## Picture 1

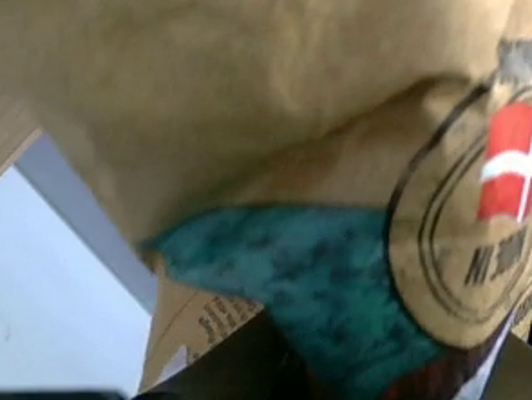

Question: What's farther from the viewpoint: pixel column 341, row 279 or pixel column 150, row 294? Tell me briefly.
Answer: Farther: pixel column 150, row 294

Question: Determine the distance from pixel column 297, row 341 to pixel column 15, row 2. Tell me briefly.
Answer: ~4.5 cm

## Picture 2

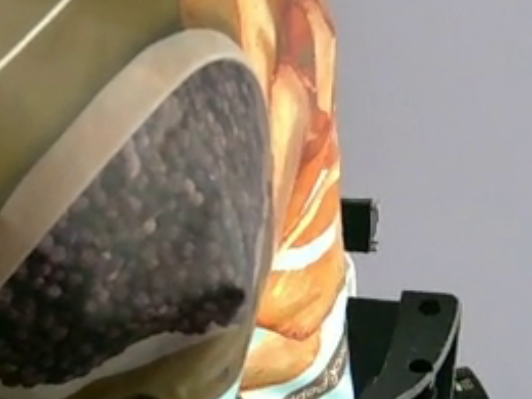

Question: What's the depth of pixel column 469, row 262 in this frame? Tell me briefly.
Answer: Close to 79.7 cm.

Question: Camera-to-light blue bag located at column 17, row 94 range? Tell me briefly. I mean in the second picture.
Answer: Close to 7.3 cm.

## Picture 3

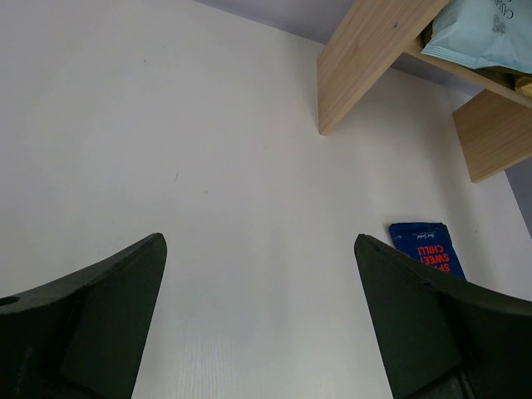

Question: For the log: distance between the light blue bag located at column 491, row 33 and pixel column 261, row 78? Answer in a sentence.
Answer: My estimate is 35.0 cm.

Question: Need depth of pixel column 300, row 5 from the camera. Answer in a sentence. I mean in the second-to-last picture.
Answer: The camera is 12.1 cm from pixel column 300, row 5.

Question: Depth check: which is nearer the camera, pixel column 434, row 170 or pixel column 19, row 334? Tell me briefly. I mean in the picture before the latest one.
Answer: Pixel column 19, row 334.

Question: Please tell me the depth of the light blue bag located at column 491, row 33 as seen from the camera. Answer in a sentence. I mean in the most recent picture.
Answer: The camera is 40.1 cm from the light blue bag located at column 491, row 33.

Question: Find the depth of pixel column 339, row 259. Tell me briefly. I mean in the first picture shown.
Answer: Approximately 7.2 cm.

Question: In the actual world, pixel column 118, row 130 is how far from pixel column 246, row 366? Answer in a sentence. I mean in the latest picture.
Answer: I get 35.2 cm.

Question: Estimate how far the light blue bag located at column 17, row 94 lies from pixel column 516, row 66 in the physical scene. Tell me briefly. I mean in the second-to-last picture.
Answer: Roughly 78.0 cm.

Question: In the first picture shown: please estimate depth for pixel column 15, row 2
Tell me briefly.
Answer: Depth: 7.3 cm.

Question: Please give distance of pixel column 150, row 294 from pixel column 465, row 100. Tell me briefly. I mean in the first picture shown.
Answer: About 78.2 cm.

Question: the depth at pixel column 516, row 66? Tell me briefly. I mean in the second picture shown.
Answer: Estimated at 80.2 cm.

